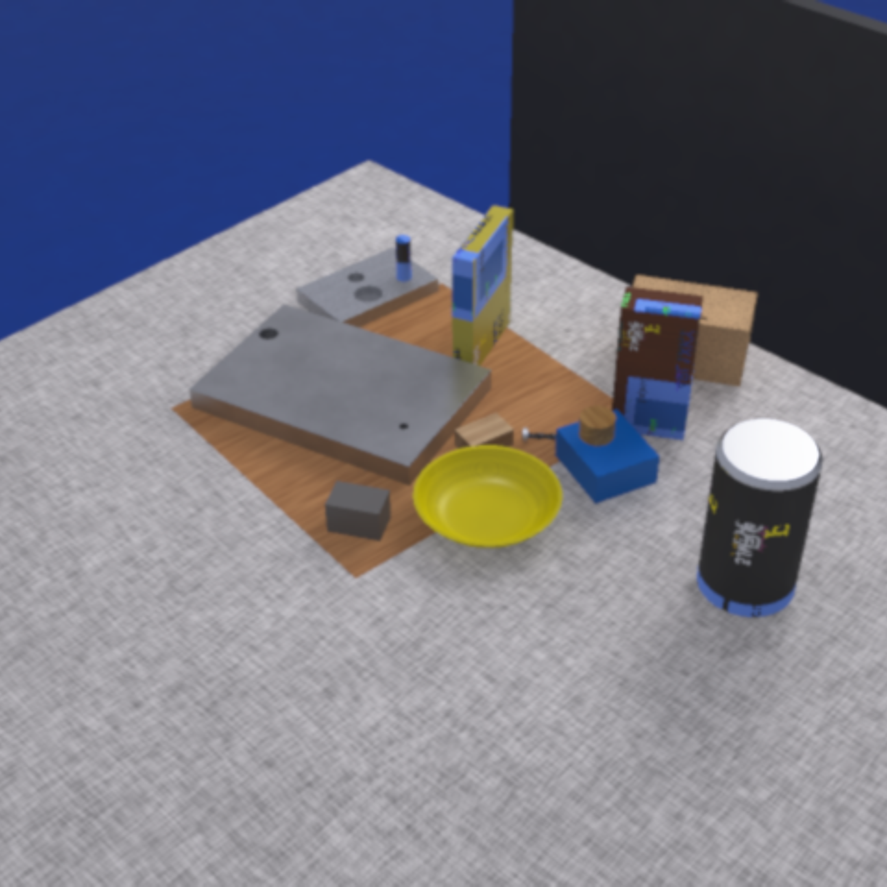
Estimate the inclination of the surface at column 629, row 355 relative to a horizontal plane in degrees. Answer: 90
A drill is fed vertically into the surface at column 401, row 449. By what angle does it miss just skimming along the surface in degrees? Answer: 90
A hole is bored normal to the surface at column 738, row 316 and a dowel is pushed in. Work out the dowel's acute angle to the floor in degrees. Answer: 90
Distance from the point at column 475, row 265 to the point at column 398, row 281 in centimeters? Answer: 15.9
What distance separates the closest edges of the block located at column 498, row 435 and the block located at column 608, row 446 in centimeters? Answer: 3.3
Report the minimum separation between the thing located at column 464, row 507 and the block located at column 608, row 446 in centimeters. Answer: 2.3
